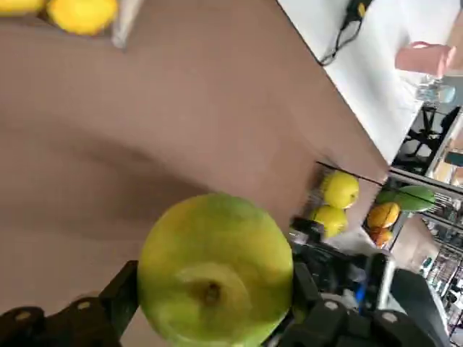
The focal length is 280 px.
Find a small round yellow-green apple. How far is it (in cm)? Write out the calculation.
Position in the image: (340, 186)
Edges: (334, 207), (346, 172)
Size in the image = sqrt((346 - 334)^2 + (207 - 172)^2) = 37 px
Physical size: about 10.7 cm
Distance = focal length * physical size / size in the image = 280 * 10.7 / 37 = 81.0 cm
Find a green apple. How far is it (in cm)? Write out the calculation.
Position in the image: (215, 262)
Edges: (138, 270), (292, 270)
Size in the image = 292 - 138 = 154 px
Physical size: about 7.2 cm
Distance = focal length * physical size / size in the image = 280 * 7.2 / 154 = 13.1 cm
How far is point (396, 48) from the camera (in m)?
0.923
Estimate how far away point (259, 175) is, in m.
0.703
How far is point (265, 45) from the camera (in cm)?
57.6
